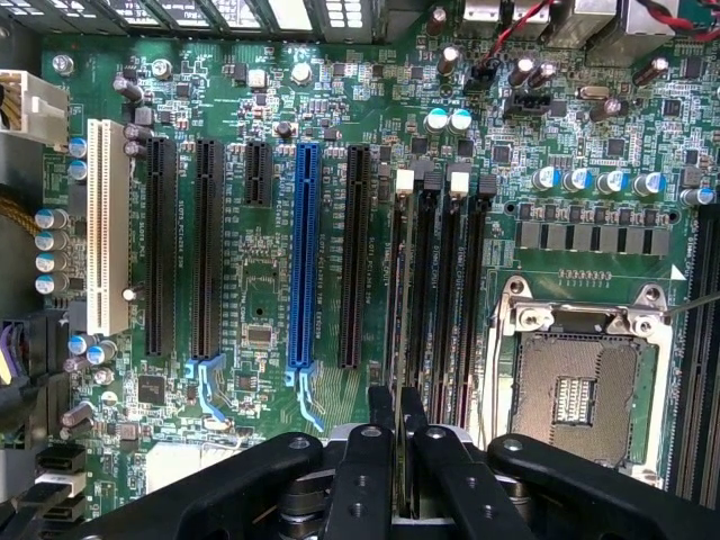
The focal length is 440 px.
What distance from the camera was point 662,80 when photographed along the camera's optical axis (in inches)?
6.92

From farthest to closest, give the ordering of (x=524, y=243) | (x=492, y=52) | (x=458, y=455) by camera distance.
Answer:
(x=524, y=243), (x=492, y=52), (x=458, y=455)

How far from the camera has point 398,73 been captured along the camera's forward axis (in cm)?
18.0

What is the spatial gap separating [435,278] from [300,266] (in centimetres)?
5.6

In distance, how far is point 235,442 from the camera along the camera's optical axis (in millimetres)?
195

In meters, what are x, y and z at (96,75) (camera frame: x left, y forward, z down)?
(0.110, 0.183, -0.084)

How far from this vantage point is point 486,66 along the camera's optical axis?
16.2 centimetres

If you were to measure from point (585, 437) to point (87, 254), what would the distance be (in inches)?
8.62

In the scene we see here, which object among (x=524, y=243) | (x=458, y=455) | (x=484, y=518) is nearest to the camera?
(x=484, y=518)

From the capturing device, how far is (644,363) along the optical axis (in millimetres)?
184

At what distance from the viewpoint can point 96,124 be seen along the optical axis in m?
0.170

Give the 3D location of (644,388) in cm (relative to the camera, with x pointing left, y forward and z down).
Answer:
(-12.0, 18.5, 4.8)

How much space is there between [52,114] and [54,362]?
101 millimetres

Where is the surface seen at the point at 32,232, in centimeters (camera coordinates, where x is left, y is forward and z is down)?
(13.9, 18.6, -1.8)

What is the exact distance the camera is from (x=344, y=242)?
0.596 ft

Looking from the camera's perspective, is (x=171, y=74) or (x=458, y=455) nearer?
(x=458, y=455)

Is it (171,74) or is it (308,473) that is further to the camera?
(171,74)

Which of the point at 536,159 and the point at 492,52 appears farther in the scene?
the point at 536,159

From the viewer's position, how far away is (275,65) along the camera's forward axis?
0.181m

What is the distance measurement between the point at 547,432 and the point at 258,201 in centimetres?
15.5

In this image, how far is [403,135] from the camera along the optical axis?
18.1 centimetres

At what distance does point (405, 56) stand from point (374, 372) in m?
0.132

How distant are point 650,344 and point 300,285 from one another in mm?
148
